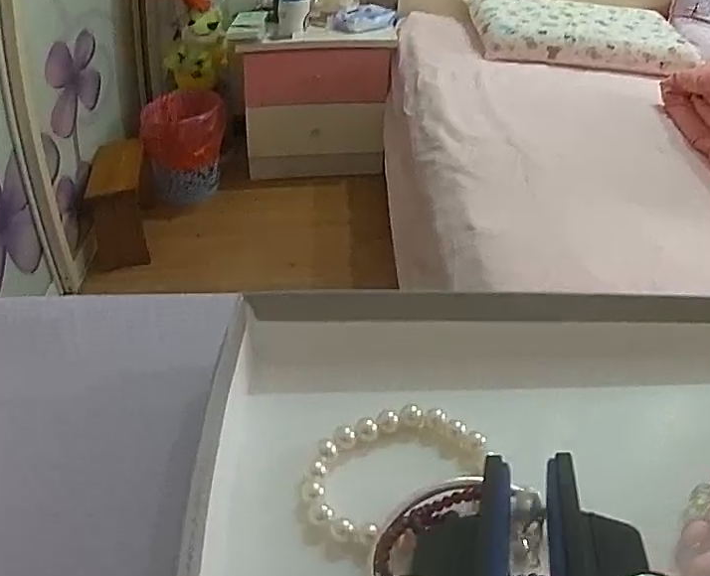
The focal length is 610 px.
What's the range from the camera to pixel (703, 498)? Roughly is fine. Roughly 19cm
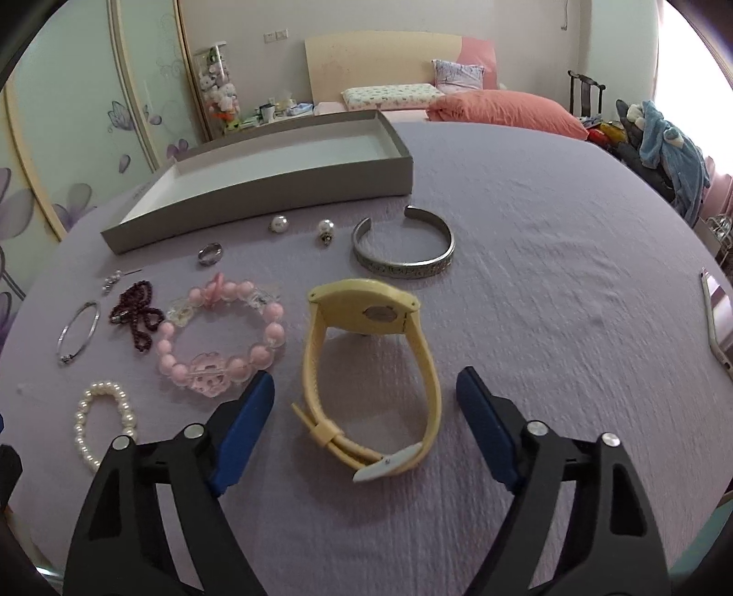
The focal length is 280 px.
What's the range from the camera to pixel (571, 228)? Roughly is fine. Roughly 19cm
